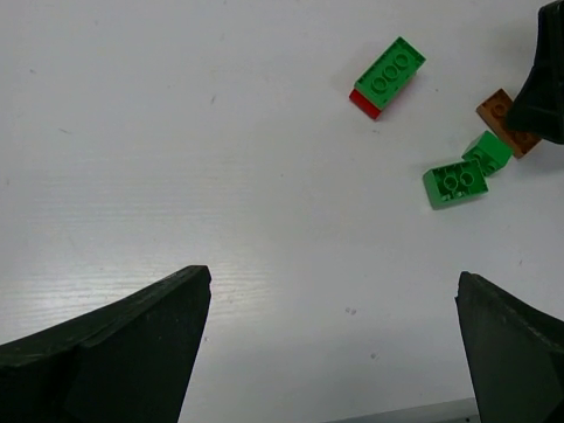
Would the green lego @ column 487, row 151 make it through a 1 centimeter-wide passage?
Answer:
no
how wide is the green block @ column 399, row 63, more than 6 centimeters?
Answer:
no
